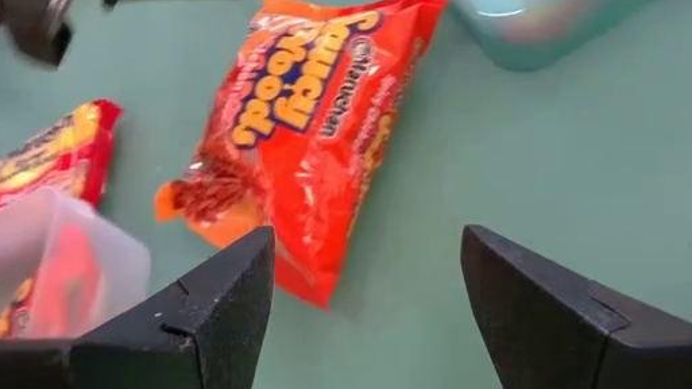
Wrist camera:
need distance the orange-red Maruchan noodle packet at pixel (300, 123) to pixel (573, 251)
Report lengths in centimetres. 12.2 cm
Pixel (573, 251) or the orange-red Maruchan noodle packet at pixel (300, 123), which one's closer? pixel (573, 251)
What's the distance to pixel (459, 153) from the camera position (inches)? 7.9 in
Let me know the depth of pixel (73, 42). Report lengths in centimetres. 46.2 cm
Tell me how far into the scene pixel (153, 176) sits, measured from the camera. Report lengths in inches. 11.8 in
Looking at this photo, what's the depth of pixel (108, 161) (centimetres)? 32.6 cm
